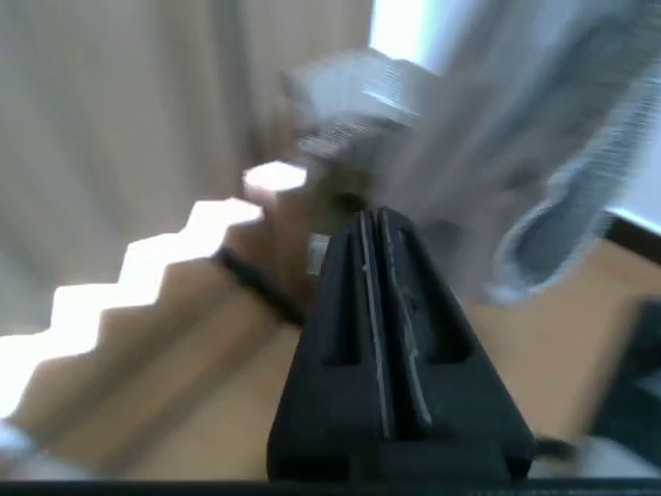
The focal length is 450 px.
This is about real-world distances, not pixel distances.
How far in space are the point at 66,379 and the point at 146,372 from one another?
0.15 m

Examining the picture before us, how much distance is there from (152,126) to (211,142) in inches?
6.73

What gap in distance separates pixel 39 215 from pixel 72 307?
0.24m

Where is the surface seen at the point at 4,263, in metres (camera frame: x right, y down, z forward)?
(-0.588, 0.029, 0.809)

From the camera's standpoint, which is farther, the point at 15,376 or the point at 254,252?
the point at 254,252

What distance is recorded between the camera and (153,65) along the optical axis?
0.85 m

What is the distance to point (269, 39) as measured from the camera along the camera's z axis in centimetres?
105.6

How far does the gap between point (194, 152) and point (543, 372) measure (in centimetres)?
92.1

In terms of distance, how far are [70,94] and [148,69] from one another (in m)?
0.15

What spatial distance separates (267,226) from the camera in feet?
4.05

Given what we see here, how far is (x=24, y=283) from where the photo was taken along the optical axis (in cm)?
85.7

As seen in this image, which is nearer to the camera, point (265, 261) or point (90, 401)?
point (90, 401)

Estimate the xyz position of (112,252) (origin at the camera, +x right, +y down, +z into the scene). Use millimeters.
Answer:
(-485, 11, 998)

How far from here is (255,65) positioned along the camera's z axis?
1060mm

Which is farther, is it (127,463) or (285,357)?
(285,357)

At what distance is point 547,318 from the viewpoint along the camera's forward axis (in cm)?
103.0

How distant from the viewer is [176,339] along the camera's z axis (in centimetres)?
97.8

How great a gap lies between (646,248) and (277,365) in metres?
1.01

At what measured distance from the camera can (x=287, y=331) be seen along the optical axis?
1011 millimetres

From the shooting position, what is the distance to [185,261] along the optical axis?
3.697 feet

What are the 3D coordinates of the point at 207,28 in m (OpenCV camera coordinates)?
(-0.248, -0.442, 0.900)
